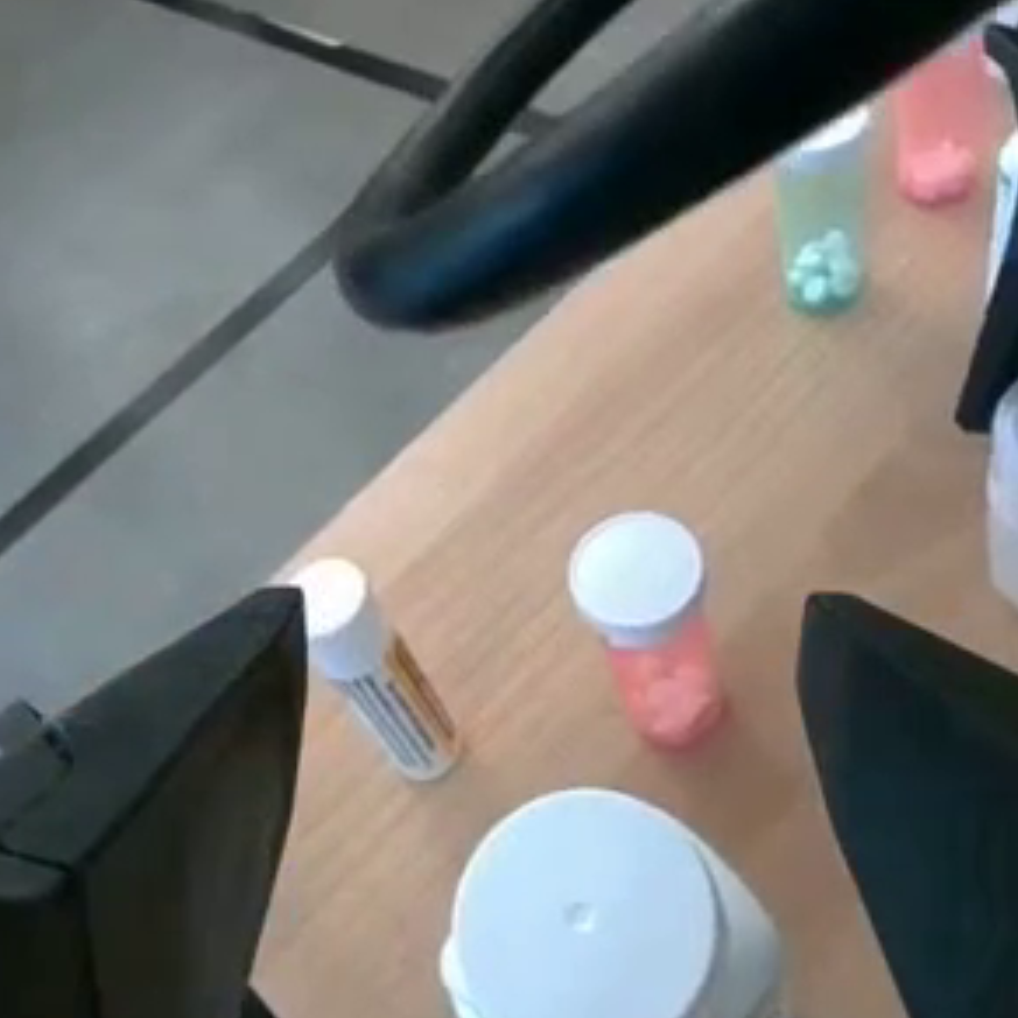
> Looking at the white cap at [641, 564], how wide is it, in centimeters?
2.6
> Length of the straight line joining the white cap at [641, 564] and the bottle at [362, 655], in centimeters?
5.9
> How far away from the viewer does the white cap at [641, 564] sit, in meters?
0.222
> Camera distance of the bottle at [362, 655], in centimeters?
22.9
